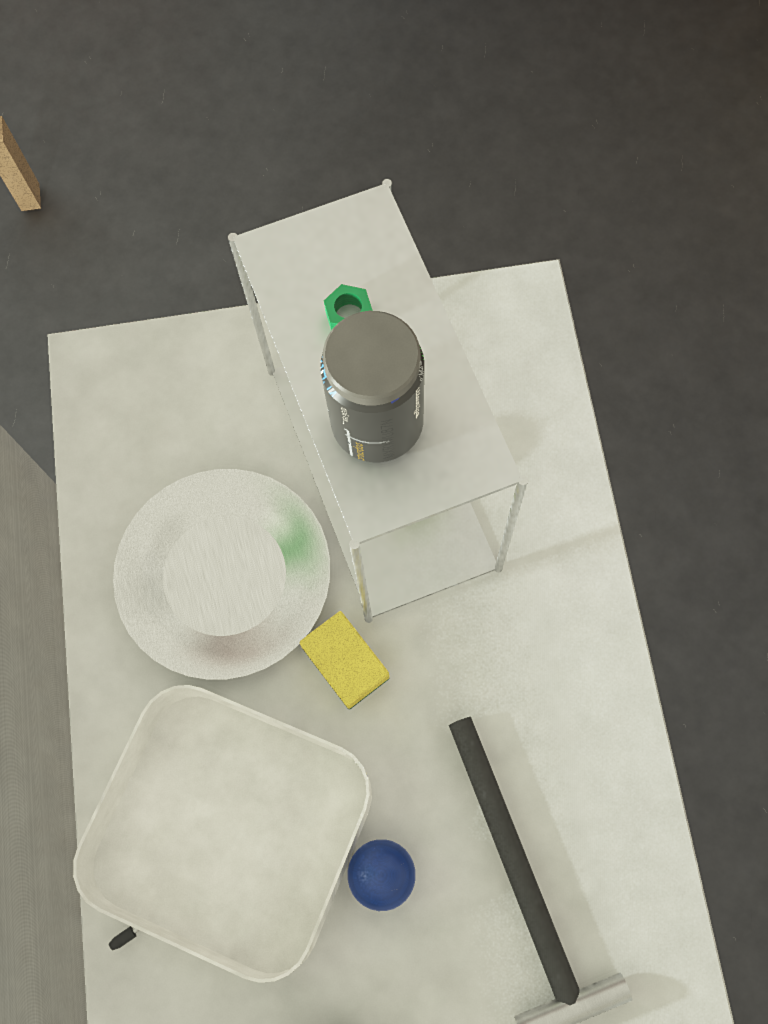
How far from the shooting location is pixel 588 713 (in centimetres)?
113.3

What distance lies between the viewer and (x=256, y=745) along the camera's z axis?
3.705ft

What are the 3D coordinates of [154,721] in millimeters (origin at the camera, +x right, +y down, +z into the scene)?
(-239, 218, 1129)

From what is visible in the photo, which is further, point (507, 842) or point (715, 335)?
point (715, 335)

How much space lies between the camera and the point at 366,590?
1040 mm

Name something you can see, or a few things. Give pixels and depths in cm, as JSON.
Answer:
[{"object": "ball", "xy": [381, 875], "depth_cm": 102.5}, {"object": "bin", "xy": [224, 833], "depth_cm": 110.3}]

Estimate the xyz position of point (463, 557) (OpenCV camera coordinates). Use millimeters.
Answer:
(87, 50, 1183)

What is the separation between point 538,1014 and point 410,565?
18.10 inches

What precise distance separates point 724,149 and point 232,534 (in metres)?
1.52

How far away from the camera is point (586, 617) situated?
3.821 ft

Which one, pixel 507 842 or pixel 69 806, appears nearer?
pixel 507 842

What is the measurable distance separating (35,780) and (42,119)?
1459 millimetres

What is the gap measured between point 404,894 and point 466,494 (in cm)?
40.2

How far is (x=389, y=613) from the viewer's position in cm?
117.2

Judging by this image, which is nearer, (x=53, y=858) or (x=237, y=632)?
(x=237, y=632)

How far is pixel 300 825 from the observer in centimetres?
110.3

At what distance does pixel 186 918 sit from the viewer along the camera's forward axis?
1.08m

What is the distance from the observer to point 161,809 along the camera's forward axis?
3.648 ft
